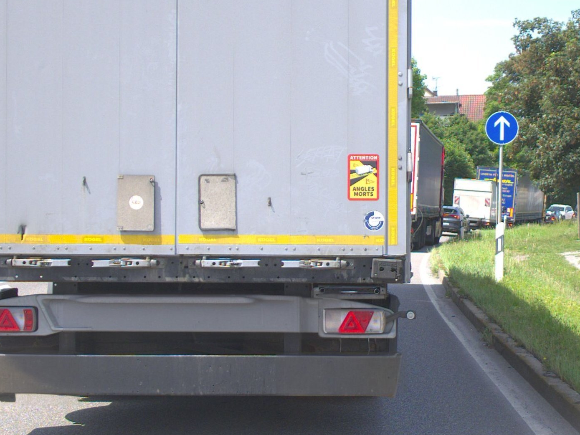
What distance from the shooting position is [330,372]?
782cm

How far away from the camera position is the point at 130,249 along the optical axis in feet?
25.4

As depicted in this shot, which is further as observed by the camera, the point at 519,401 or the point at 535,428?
the point at 519,401

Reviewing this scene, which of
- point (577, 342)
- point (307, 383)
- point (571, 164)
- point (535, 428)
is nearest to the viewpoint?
point (307, 383)

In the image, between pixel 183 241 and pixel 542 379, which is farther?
pixel 542 379

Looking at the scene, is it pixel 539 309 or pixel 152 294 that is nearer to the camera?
pixel 152 294

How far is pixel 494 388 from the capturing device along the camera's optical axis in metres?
11.2

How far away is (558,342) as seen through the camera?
13018 mm

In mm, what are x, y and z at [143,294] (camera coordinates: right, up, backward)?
(-1035, -539, -10081)

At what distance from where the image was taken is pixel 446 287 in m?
23.9

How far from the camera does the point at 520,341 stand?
1341 cm

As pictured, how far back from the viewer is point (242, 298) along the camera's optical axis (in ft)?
43.5

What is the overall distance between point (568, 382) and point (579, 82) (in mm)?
42174

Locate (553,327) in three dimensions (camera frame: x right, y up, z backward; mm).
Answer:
(2627, -1096, -14256)

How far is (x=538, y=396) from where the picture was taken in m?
10.7

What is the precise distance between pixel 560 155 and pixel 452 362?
39702mm

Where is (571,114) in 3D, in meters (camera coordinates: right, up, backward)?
(10.10, 3.68, -51.31)

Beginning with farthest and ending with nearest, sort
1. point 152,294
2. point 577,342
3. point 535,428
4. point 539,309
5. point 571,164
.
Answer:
point 571,164 > point 539,309 > point 577,342 > point 152,294 > point 535,428

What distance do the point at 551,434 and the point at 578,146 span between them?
43.3 metres

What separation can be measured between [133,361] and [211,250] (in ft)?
4.31

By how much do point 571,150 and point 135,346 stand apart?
142 feet

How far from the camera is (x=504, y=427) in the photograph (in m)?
9.27

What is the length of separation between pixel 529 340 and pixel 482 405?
3.01 m
